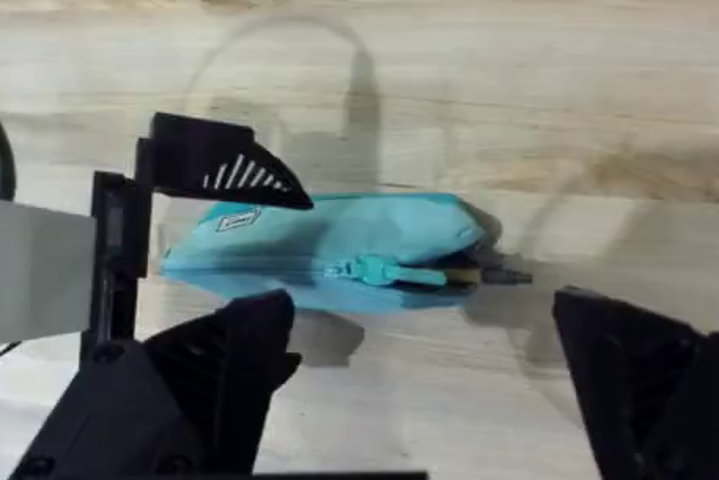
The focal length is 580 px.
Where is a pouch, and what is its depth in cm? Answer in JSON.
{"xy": [334, 246], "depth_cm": 37.7}
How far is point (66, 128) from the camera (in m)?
0.523
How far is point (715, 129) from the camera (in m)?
0.384
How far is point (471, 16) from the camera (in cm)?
42.2
